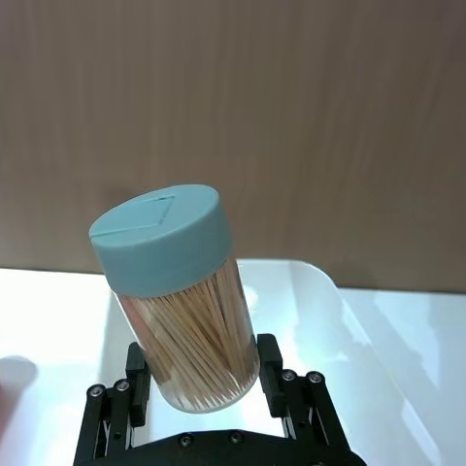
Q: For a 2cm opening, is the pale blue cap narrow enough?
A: no
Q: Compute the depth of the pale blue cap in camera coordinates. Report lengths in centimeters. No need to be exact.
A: approximately 11cm
